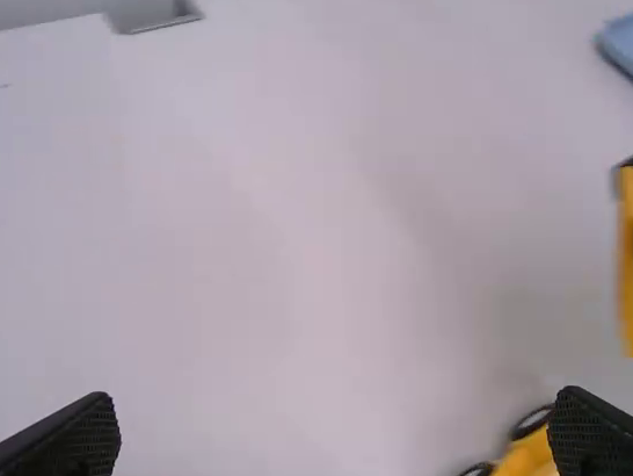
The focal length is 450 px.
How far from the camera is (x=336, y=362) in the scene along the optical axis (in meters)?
0.22

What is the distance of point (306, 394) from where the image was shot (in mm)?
214

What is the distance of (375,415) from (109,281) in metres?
0.15

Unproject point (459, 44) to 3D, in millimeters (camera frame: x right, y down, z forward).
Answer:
(124, -167, 390)

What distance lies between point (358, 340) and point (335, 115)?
162 millimetres

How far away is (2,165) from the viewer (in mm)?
252

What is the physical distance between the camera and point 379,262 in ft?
0.85

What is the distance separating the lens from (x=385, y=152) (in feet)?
1.00

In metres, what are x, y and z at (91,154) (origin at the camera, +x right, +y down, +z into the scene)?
(-0.130, -0.048, 0.265)

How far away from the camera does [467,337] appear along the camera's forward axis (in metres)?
0.24

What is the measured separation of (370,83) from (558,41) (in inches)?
8.55

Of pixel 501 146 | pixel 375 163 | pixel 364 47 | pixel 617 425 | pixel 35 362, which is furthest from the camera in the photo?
pixel 364 47

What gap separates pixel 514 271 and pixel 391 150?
0.11 meters

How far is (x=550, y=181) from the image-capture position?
12.59 inches

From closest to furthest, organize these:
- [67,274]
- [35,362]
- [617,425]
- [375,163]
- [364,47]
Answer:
[617,425] → [35,362] → [67,274] → [375,163] → [364,47]

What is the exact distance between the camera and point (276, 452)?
0.20 meters

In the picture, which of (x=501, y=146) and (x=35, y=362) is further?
(x=501, y=146)

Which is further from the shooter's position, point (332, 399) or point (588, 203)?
point (588, 203)

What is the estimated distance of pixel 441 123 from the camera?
33.2cm

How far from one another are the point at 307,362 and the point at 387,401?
43 millimetres

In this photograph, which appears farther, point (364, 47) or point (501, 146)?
point (364, 47)

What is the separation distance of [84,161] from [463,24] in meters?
0.34

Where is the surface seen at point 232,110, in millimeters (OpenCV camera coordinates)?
(-55, -84, 302)
